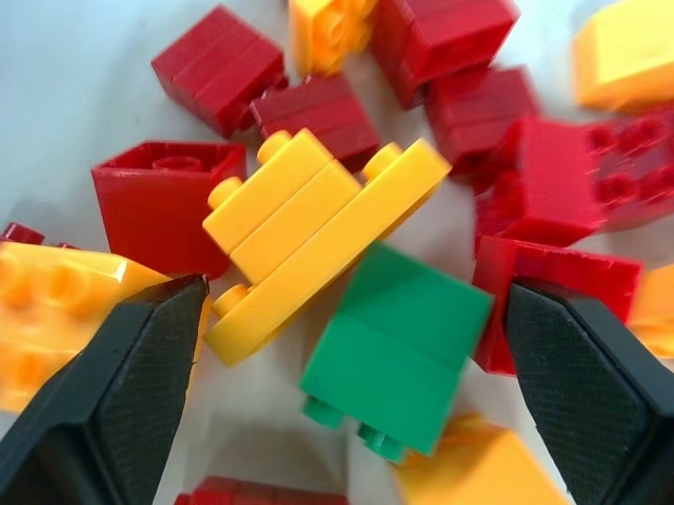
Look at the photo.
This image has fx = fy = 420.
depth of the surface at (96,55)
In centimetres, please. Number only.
14.1
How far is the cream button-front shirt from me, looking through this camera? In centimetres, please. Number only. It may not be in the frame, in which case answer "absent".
absent
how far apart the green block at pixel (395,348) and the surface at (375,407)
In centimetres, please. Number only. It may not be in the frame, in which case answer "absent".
1.3
